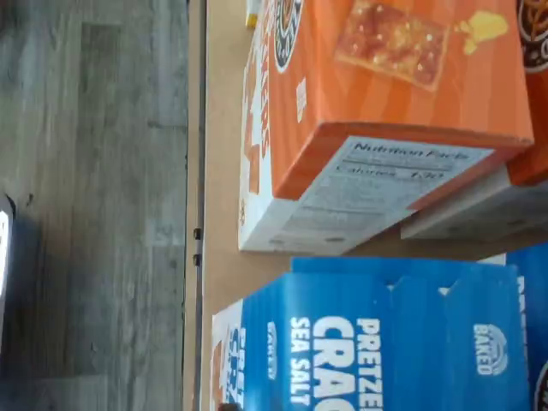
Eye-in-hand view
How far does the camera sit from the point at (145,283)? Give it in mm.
About 1033 millimetres.
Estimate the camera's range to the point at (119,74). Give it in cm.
Around 113.4 centimetres.
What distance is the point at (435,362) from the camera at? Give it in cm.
13.0 centimetres.
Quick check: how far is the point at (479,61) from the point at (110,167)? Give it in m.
About 1.005 metres.
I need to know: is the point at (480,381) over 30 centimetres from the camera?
no
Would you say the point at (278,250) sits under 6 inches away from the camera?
no
